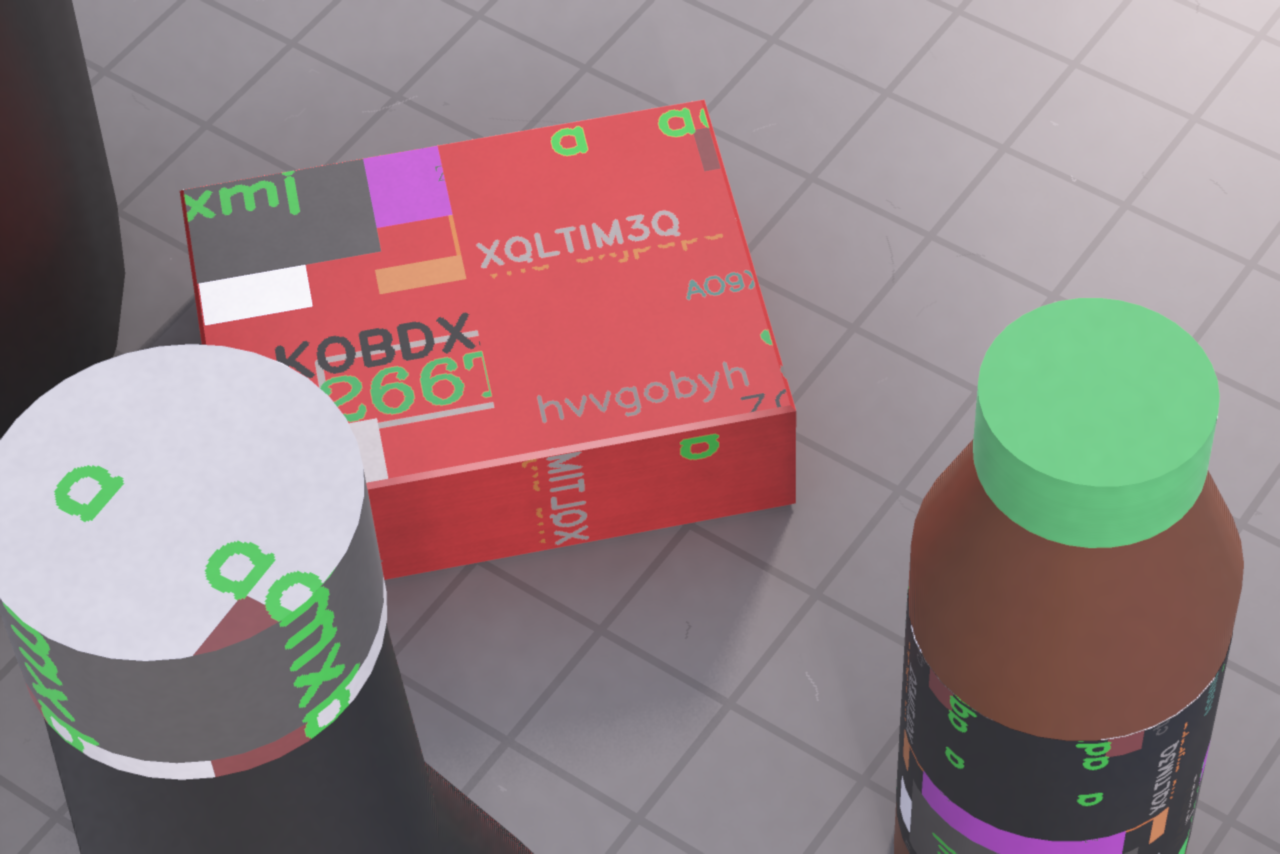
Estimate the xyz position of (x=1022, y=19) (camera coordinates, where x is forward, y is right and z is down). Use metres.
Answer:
(0.583, 0.073, -0.078)

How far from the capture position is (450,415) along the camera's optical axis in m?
0.496

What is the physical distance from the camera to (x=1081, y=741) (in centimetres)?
40.5

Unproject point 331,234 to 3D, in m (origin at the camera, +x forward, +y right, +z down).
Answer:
(0.520, -0.053, -0.033)

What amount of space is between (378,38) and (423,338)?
10.2 cm

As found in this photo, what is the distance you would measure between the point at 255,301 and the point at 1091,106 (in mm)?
164

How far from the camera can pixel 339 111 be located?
1.888 ft

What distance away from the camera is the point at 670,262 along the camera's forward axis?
0.514 m

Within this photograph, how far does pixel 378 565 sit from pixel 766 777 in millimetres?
249

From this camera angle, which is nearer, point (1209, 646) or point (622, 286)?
point (1209, 646)

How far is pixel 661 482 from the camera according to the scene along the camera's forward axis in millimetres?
503

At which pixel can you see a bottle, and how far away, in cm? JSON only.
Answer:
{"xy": [1070, 597], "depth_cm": 38.9}

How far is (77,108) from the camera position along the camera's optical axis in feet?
1.668

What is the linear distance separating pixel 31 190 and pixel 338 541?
26.8 centimetres

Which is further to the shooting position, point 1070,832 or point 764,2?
point 764,2

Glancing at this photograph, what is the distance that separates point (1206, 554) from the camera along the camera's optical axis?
394 millimetres

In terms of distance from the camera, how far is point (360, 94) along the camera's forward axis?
578 mm

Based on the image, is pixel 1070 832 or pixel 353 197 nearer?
pixel 1070 832
